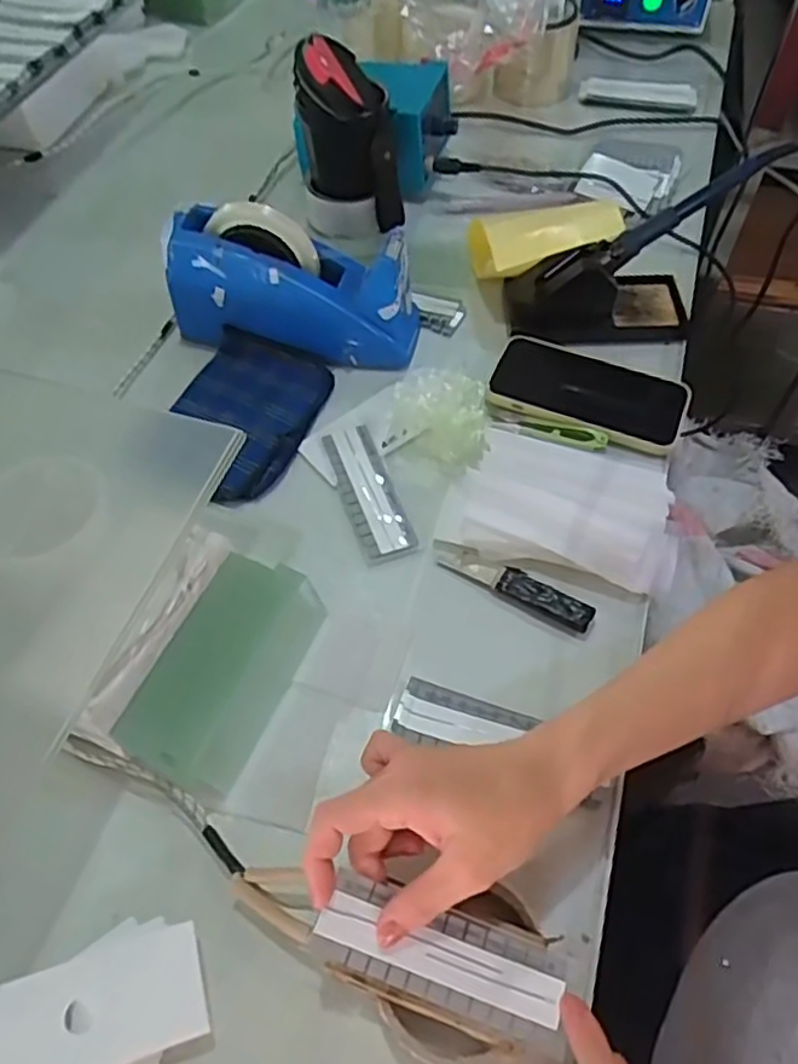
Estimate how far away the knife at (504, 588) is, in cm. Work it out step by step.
Opposite edges: (434, 543), (591, 625)
True size across the view ≈ 12.6 cm
Size in pixels = √((591 − 434)² + (625 − 543)²) = 177 px
Focal length ≈ 740 px
Depth = focal length × true size ÷ size in pixels = 740 × 12.6 ÷ 177 = 52.7 cm
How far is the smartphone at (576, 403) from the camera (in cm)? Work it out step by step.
Opposite edges: (495, 369), (683, 424)
True size across the view ≈ 16.6 cm
Size in pixels = √((683 − 495)² + (424 − 369)²) = 196 px
Depth = focal length × true size ÷ size in pixels = 740 × 16.6 ÷ 196 = 62.7 cm
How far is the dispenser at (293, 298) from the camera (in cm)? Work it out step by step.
Opposite edges: (166, 278), (417, 310)
True size across the view ≈ 21.8 cm
Size in pixels = √((417 − 166)² + (310 − 278)²) = 253 px
Depth = focal length × true size ÷ size in pixels = 740 × 21.8 ÷ 253 = 63.8 cm
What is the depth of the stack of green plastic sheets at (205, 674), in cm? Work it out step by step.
Opposite edges: (291, 568), (162, 774)
True size across the view ≈ 15.7 cm
Size in pixels = √((291 − 162)² + (774 − 568)²) = 243 px
Depth = focal length × true size ÷ size in pixels = 740 × 15.7 ÷ 243 = 47.8 cm
